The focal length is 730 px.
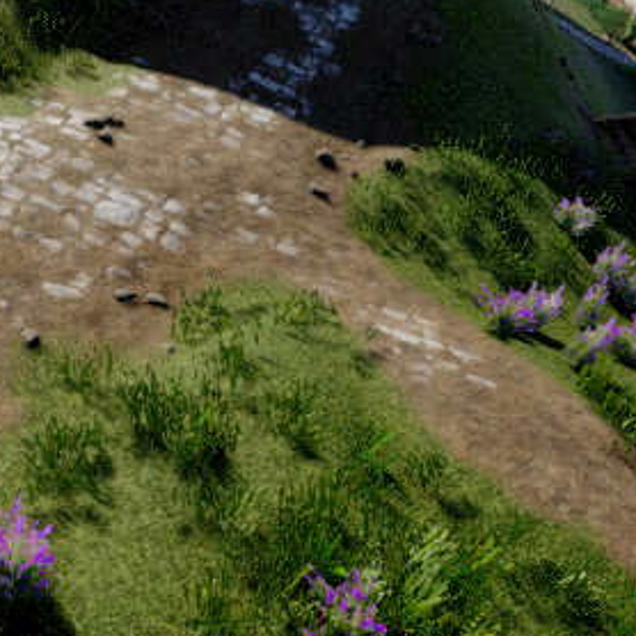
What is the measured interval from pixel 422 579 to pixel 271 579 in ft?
3.47

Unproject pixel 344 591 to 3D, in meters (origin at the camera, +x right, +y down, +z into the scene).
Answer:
(0.18, 1.80, 4.55)

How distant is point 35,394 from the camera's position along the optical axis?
6430mm

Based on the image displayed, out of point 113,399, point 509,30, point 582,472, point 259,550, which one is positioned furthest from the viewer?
point 509,30

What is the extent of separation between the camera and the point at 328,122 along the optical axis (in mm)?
12937

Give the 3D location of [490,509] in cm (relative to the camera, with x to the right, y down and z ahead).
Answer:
(151, 169, 622)

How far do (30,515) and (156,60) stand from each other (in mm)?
9203

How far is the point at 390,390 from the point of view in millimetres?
7384

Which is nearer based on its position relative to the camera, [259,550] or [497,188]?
[259,550]

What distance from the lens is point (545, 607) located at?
549cm

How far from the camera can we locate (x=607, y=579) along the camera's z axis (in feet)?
17.9

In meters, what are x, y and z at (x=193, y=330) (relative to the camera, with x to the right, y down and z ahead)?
(-1.29, 0.19, 7.67)

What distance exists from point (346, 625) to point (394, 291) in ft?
19.4

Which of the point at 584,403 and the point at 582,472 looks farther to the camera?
the point at 584,403

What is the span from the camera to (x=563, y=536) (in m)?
6.18

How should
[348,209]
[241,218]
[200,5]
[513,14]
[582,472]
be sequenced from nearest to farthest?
[582,472] → [241,218] → [348,209] → [200,5] → [513,14]

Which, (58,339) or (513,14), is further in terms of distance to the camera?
(513,14)

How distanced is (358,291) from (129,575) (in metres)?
5.43

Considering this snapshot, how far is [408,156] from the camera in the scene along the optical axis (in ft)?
41.8

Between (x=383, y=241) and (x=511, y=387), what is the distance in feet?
12.1

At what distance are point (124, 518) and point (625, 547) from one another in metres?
4.35

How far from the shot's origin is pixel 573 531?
6.25 m

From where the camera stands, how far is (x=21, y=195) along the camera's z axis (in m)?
8.78
